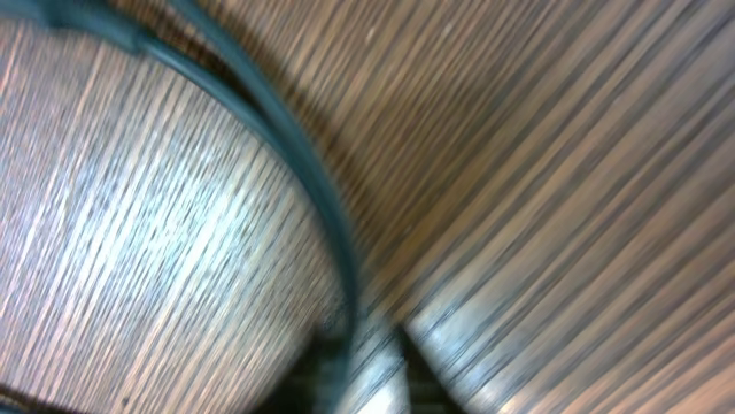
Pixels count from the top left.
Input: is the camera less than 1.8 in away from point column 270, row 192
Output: Nope.
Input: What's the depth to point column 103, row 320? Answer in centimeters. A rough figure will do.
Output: 10 cm.
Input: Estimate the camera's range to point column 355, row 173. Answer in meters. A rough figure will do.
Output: 0.08 m.
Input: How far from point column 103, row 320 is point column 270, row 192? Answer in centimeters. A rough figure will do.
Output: 6 cm.
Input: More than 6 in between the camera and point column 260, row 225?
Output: Nope.
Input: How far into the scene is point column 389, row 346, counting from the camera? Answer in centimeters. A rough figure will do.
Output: 10 cm.
